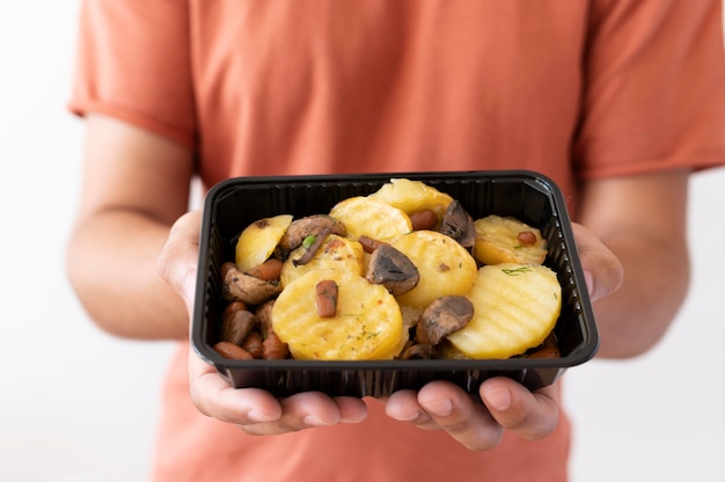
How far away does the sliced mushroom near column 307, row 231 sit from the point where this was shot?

530 millimeters

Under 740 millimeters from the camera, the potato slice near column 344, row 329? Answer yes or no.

Yes

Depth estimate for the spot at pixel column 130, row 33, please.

675 millimeters

